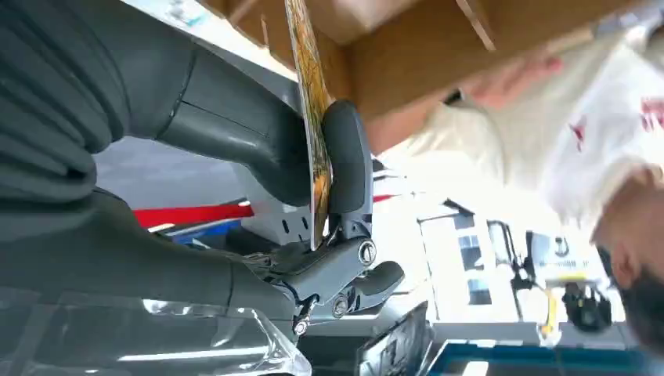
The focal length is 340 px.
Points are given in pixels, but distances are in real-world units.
<question>How far would I have to move to get from point (358, 319) to point (561, 305) in a straight line? Tell me briefly.</question>
<answer>My estimate is 4.19 metres.</answer>
<question>Less than 1 metre from the camera: is that where point (510, 244) is?</question>
<answer>No</answer>
<question>If I'm looking through this camera, how far away is point (511, 248)? Tell me briefly.</question>
<answer>I'd estimate 1.79 metres.</answer>
<question>Estimate the camera's range to point (561, 305). Tell me briefly.</question>
<answer>Point (561, 305) sits about 1.65 metres away.</answer>
<question>Estimate the true distance between point (511, 248) and point (268, 245). Tell me briefly.</question>
<answer>Best guess: 1.35 metres.</answer>
